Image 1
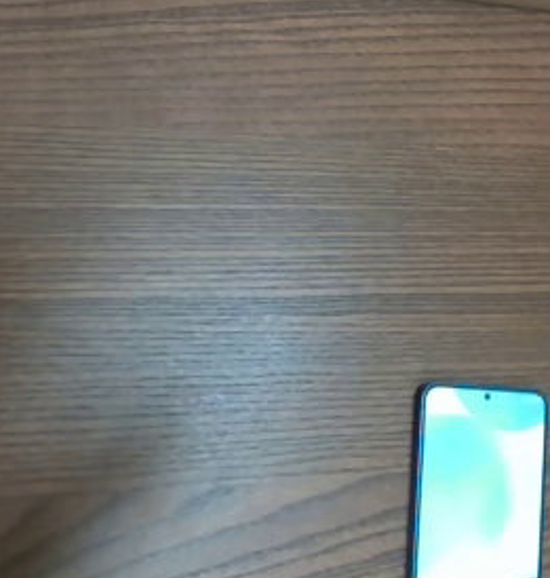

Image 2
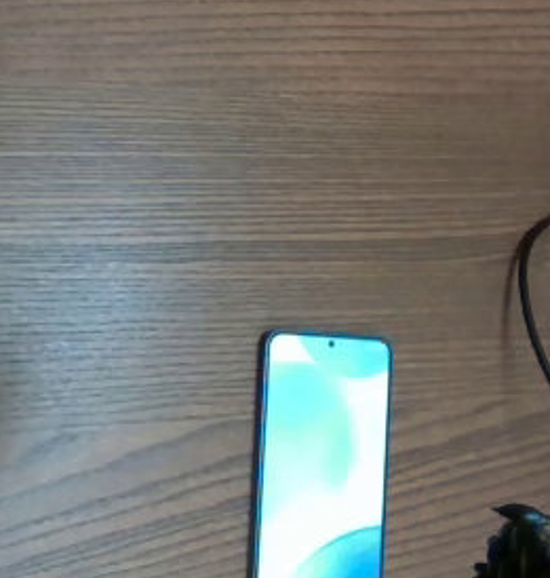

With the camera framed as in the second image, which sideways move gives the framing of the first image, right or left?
left

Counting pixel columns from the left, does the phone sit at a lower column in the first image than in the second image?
no

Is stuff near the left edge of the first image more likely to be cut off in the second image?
yes

